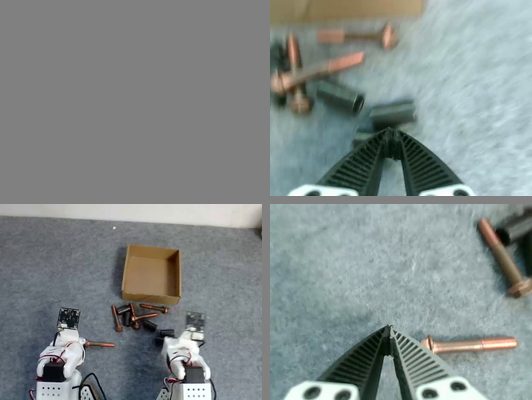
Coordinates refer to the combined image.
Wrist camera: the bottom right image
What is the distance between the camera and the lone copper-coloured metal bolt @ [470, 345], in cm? 14 cm.
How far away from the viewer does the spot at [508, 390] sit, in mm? 141 mm.
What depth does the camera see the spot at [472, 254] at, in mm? 163 mm.
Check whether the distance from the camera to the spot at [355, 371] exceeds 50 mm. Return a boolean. True
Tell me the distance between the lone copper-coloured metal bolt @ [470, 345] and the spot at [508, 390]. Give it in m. 0.05 m.
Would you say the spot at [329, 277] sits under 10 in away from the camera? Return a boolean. True
